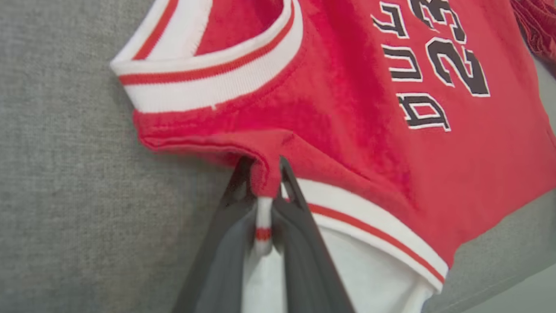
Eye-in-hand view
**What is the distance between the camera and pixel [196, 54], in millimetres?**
112 millimetres

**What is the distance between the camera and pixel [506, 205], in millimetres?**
235 millimetres

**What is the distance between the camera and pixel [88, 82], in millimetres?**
94 millimetres

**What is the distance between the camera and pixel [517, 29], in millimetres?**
308 millimetres

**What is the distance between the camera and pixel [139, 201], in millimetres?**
97 millimetres

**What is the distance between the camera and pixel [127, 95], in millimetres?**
100 millimetres

